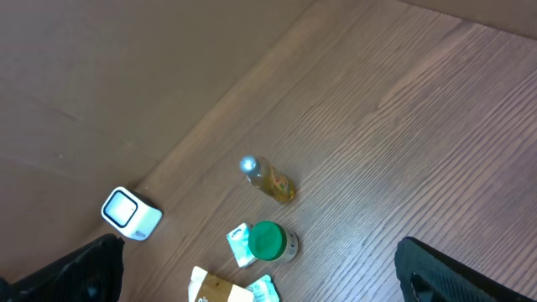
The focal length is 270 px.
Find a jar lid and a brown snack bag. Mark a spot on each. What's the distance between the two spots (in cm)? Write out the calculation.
Jar lid: pixel (267, 239), depth ≈ 47.0 cm
Brown snack bag: pixel (210, 288), depth ≈ 50.0 cm
Gap in the image plane ≈ 14.7 cm
Depth gap = 50.0 - 47.0 = 3.0 cm
Straight-line distance = √(gap in the image plane² + depth gap²) = √(14.7² + 3.0²) = 15.0 cm
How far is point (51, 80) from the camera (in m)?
0.534
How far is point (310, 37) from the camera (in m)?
0.730
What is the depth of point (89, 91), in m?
0.584
